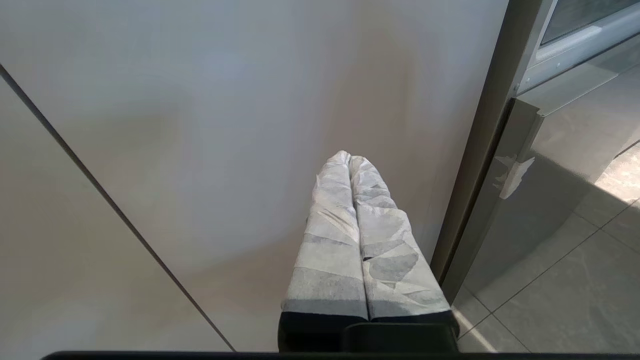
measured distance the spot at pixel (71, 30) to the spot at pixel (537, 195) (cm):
83.6
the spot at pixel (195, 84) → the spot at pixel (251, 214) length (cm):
18.1
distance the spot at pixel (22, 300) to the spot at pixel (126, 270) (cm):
8.7
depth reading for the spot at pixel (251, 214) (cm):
40.4
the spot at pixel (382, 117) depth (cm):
42.0
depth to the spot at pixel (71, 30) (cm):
20.7
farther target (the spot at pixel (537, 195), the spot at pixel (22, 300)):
spot at pixel (537, 195)
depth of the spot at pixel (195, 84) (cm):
27.0
